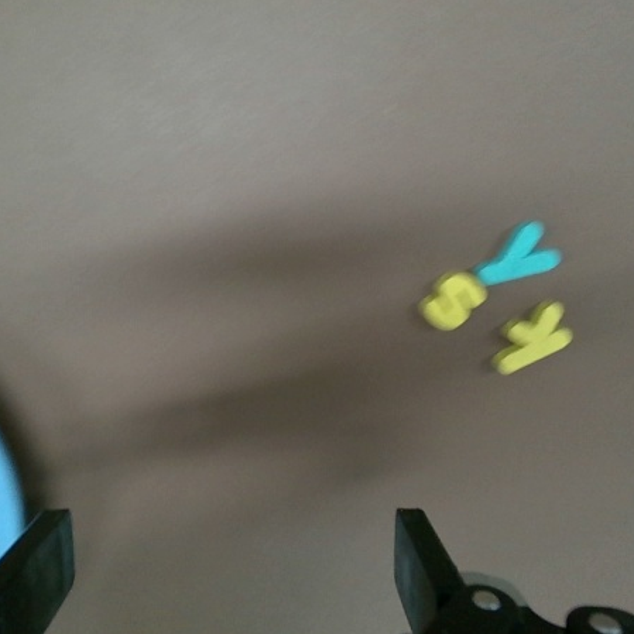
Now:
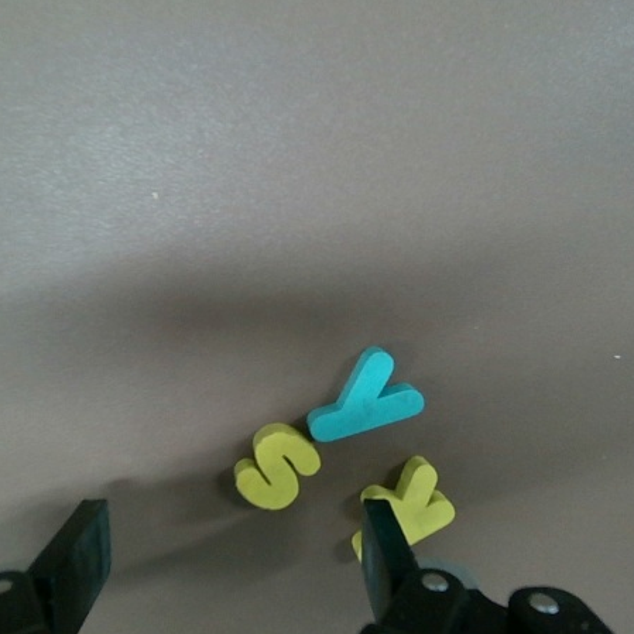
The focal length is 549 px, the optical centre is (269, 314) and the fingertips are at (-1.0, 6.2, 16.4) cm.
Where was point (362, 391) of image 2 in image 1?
[515, 252]
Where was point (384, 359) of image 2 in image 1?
[534, 229]
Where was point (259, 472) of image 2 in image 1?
[439, 305]
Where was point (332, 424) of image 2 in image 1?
[493, 273]
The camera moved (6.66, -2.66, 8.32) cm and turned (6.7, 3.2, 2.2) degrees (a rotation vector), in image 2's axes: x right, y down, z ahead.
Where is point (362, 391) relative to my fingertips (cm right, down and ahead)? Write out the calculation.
Match in image 1: (515, 252)
Lens distortion: small
Without the rotation = (515, 252) rotated by (-6.7, -3.2, -2.2) degrees = (476, 309)
Shift in x = 476 − 362 = 114 px
Pixels from centre = 476 − 269 = 207 px
Depth = (focal length × move right − pixels from centre × move ahead) ÷ shift = (549 × 6.66 − 207 × 8.32) ÷ 114 = (3656.34 − 1722.24) ÷ 114 = 1934.1 ÷ 114 = 17.0 cm
Right of the camera = (x − centre x) × depth ÷ focal length = (362 − 269) × 17.0 ÷ 549 = 2.9 cm
Down from the camera = (y − centre y) × depth ÷ focal length = (391 − 314) × 17.0 ÷ 549 = 2.4 cm
Offset = (right, down, depth) − fingertips = (2.9, 2.4, 17.0) − (-1.0, 6.2, 16.4) = (3.9, -3.8, 0.6) cm
Would the fingertips close on that exact spot? no
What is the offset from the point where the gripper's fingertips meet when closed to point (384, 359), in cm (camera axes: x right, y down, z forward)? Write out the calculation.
Match in image 1: (534, 229)
Lens distortion: small
Without the rotation = (534, 229) rotated by (-6.7, -3.2, -2.2) degrees = (492, 286)
Shift in x = 492 − 384 = 108 px
Pixels from centre = 492 − 269 = 223 px
Depth = (focal length × move right − pixels from centre × move ahead) ÷ shift = (549 × 6.66 − 223 × 8.32) ÷ 108 = (3656.34 − 1855.36) ÷ 108 = 1800.98 ÷ 108 = 16.7 cm
Right of the camera = (x − centre x) × depth ÷ focal length = (384 − 269) × 16.7 ÷ 549 = 3.5 cm
Down from the camera = (y − centre y) × depth ÷ focal length = (359 − 314) × 16.7 ÷ 549 = 1.4 cm
Offset = (right, down, depth) − fingertips = (3.5, 1.4, 16.7) − (-1.0, 6.2, 16.4) = (4.5, -4.8, 0.3) cm
Would the fingertips close on that exact spot? no
